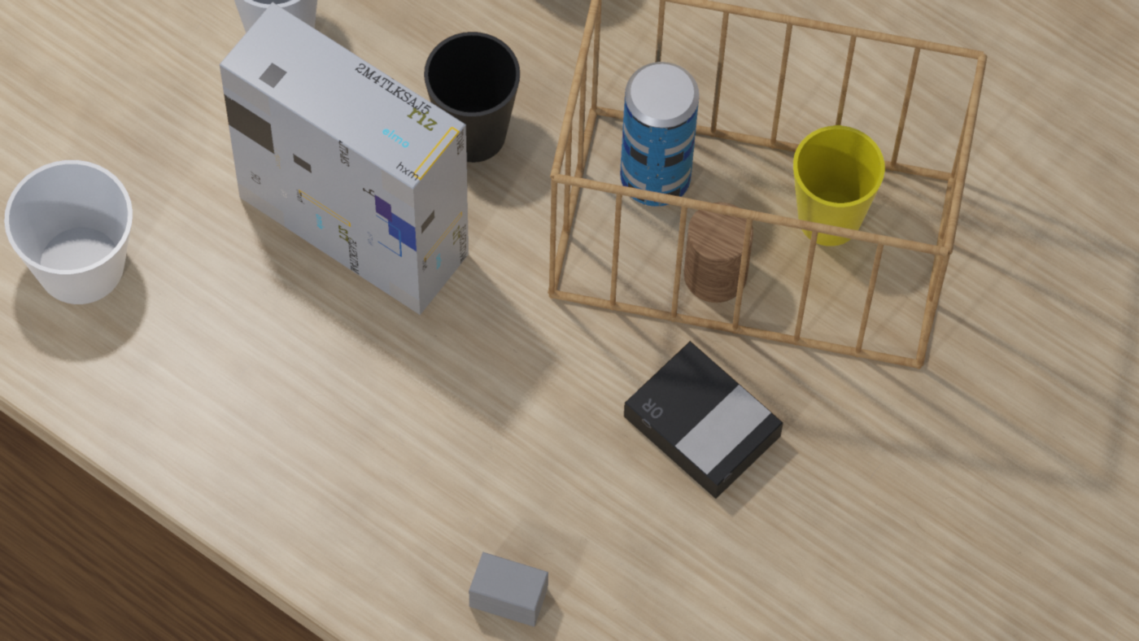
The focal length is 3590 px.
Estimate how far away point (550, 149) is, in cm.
268.0
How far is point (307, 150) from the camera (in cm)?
250.0
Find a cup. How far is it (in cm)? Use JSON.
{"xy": [836, 179], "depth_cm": 265.0}
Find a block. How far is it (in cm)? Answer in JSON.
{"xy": [508, 589], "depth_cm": 249.7}
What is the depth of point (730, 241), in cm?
256.9
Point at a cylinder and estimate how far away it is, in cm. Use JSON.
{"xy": [715, 255], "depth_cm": 256.4}
